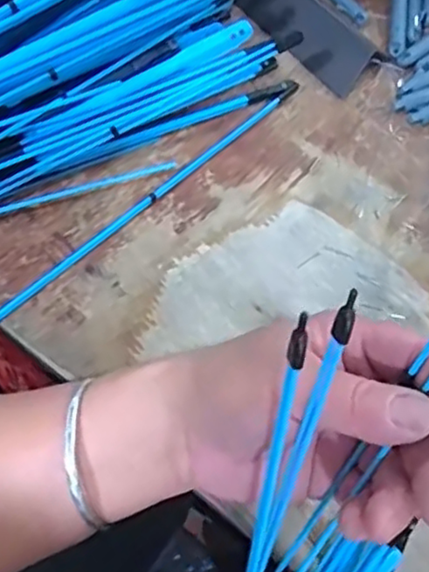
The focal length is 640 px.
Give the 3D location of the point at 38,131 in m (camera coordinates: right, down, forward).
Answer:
(-0.093, -0.083, 0.341)

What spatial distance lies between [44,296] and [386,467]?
19.6cm

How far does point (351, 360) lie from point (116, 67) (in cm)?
20.9

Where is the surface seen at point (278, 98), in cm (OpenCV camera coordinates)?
(4.0, -11.8, 38.7)

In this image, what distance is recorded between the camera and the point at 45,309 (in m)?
0.344

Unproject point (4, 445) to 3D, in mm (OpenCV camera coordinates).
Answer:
(-84, 63, 275)

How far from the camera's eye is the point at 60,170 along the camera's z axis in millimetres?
364

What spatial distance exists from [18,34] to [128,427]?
0.200m

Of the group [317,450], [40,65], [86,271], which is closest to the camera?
[317,450]

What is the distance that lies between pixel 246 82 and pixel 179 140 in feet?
0.197

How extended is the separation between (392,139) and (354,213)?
6.0cm

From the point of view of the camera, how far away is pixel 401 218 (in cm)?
36.3

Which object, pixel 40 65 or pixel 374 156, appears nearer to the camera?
pixel 40 65

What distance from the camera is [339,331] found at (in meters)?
0.210

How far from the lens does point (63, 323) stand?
1.121 feet

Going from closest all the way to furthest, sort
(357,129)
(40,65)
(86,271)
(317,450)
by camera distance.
(317,450)
(40,65)
(86,271)
(357,129)

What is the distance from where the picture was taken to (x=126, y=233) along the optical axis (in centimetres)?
35.8

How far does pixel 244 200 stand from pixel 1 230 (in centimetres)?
13.7

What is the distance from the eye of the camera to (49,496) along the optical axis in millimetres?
276

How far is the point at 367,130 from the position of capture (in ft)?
1.269

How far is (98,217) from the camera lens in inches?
14.29

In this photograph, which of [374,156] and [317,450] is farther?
[374,156]

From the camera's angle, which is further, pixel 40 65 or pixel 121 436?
pixel 40 65
